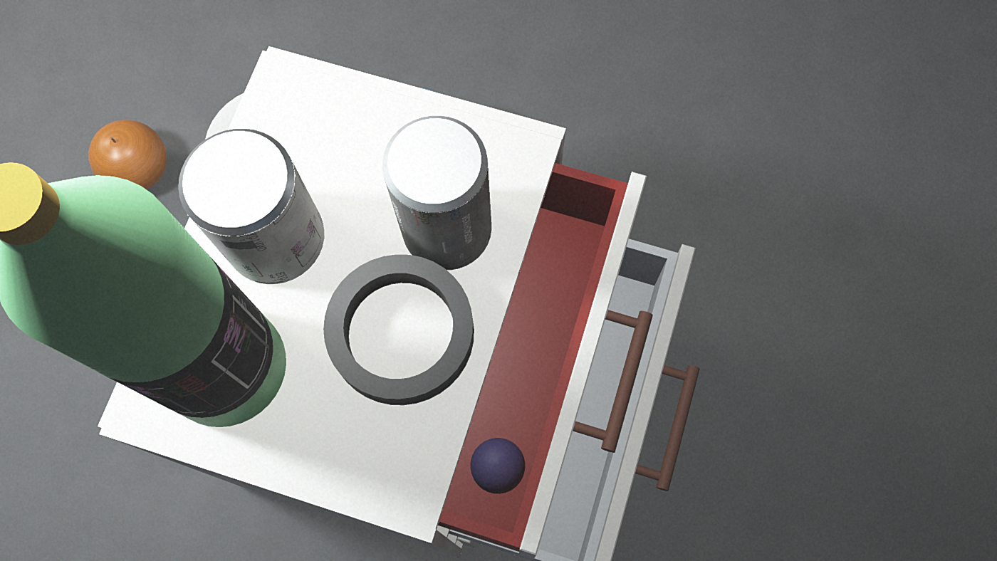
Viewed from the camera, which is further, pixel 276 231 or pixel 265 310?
pixel 265 310

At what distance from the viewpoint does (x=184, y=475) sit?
39.92 inches

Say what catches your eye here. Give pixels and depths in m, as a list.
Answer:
- can (440, 189): 0.592 m

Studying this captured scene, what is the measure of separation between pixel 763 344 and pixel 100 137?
756mm

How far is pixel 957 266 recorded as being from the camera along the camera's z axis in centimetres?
107.1

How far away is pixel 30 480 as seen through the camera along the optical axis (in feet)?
3.33

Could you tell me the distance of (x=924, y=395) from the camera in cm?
102.8

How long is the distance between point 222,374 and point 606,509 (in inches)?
14.20

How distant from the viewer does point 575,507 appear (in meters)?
0.87

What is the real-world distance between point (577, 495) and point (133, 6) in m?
0.81

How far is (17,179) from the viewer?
1.286ft

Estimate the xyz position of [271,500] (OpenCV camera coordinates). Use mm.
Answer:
(-236, 229, 1005)

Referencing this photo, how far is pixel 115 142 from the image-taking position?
1.05m

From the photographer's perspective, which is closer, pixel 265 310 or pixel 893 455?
pixel 265 310

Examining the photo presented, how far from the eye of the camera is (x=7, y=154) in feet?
3.71

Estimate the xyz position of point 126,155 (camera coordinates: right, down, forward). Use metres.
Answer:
(-0.404, -0.136, 1.047)

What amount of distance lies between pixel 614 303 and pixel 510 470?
0.837 feet
